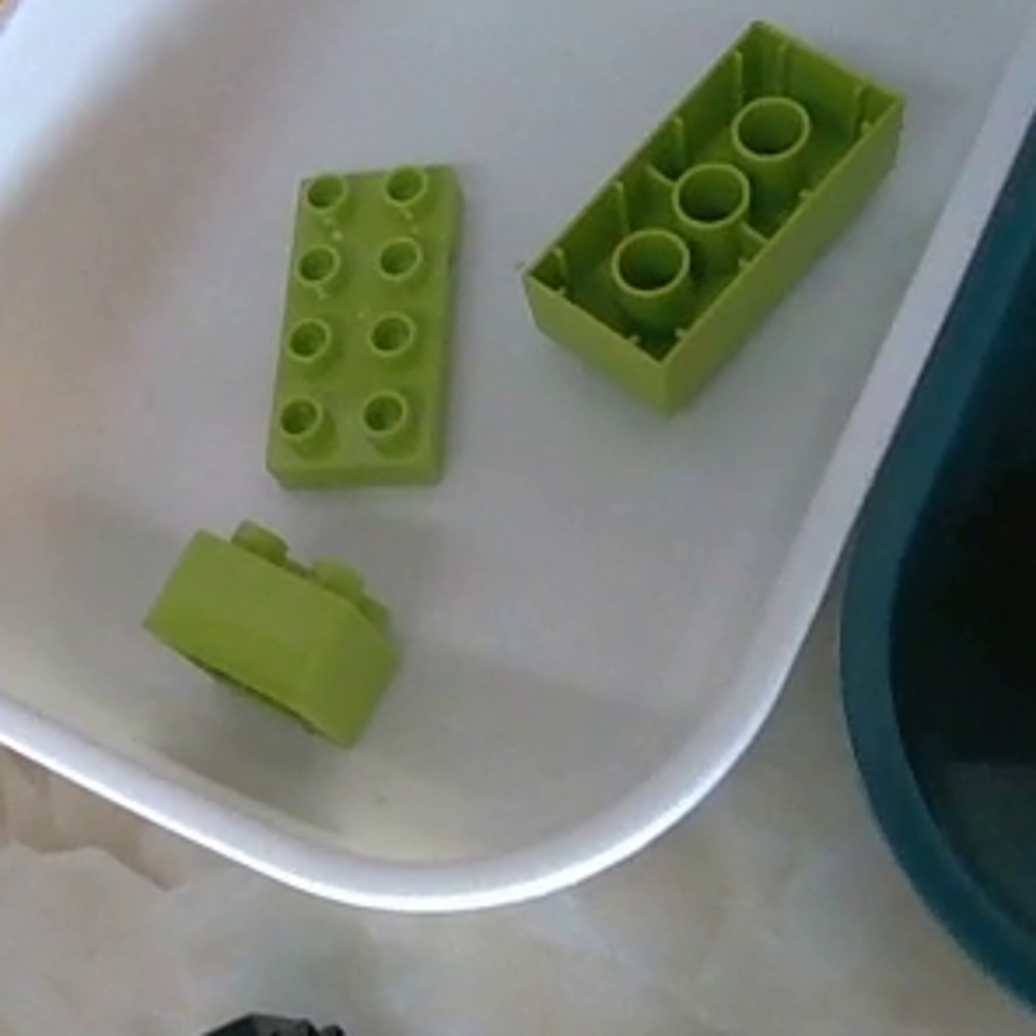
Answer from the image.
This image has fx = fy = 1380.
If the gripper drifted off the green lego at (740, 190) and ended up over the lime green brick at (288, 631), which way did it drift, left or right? left
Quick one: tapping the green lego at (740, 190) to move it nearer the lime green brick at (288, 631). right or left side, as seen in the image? right
